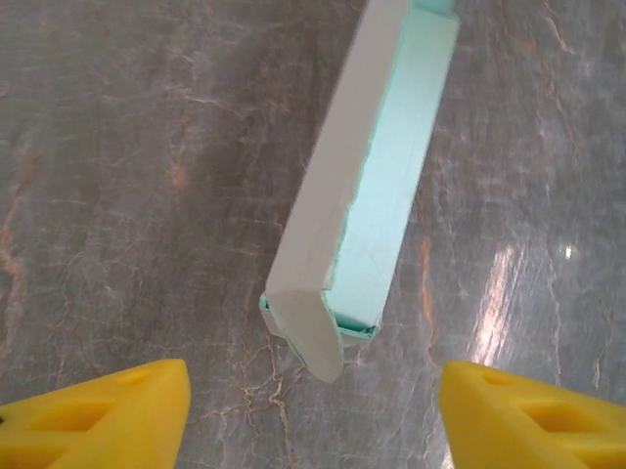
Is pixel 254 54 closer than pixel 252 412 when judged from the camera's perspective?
No

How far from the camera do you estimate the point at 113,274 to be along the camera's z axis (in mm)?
236

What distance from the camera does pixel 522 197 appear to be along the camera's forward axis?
261 millimetres

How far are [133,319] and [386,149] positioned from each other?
0.177 m

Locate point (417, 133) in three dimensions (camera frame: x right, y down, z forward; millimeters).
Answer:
(44, -41, 155)

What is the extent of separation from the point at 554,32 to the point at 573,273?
0.194 meters

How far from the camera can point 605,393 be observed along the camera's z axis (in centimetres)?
22.8

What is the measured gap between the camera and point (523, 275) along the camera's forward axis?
246 mm

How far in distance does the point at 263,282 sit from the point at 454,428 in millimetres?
164

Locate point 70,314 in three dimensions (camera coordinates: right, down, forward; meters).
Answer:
(-0.142, 0.047, 0.228)

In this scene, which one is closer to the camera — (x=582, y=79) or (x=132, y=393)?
(x=132, y=393)

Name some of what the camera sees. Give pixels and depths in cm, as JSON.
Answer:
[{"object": "grey marbled stone counter", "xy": [504, 278], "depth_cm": 24.5}]

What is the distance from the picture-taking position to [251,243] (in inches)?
9.65

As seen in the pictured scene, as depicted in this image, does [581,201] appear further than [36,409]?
Yes

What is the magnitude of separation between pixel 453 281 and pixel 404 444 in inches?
3.94

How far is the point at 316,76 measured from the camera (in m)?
0.282

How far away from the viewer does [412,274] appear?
9.60 inches

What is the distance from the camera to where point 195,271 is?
0.239m
